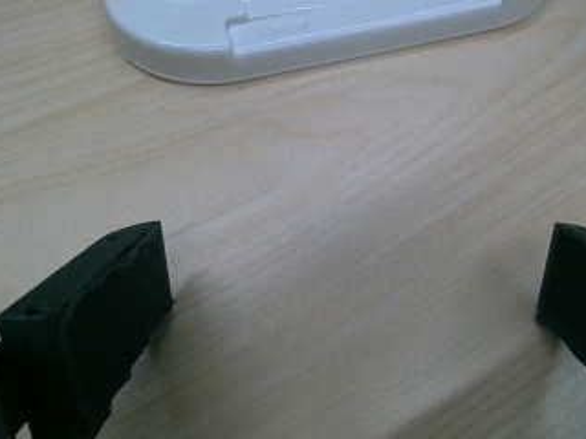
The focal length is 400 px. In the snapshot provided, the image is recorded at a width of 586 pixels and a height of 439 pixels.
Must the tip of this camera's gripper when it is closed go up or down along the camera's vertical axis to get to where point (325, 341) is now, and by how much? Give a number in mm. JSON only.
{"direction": "down", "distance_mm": 22}

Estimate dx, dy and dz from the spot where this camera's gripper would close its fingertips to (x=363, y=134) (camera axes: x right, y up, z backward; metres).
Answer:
(0.005, 0.034, -0.009)

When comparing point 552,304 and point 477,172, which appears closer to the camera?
point 552,304

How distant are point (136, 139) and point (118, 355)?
0.075 metres

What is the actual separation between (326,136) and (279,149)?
0.015m

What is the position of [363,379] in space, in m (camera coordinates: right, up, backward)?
(0.016, -0.037, -0.090)

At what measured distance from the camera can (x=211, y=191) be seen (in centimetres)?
11.6

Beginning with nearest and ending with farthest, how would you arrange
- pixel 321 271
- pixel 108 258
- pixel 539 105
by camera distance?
pixel 108 258 → pixel 321 271 → pixel 539 105

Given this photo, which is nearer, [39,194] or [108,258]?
[108,258]

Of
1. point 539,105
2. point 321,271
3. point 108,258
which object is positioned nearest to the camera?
point 108,258

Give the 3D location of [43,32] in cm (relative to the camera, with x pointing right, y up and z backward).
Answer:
(-9.1, 6.9, -15.1)

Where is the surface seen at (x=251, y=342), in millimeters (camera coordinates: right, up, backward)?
(-10, -30, -96)

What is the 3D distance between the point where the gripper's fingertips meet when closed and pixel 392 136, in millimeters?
37

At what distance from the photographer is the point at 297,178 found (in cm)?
11.6

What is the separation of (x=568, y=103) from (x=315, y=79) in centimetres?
8.3

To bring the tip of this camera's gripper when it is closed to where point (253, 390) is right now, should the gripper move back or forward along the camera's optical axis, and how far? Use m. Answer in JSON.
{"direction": "back", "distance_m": 0.022}

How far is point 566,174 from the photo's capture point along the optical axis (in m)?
0.111

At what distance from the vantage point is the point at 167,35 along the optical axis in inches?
5.02

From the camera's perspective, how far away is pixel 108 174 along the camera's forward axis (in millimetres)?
120

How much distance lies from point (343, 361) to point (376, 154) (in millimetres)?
60

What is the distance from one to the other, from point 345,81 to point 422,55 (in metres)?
0.030

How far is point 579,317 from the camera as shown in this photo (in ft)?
0.234

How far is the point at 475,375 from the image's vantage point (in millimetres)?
89

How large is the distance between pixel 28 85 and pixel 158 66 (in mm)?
46

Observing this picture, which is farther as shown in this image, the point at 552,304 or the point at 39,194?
the point at 39,194

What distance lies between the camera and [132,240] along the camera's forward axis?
8.0cm

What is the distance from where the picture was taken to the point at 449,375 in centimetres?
8.9
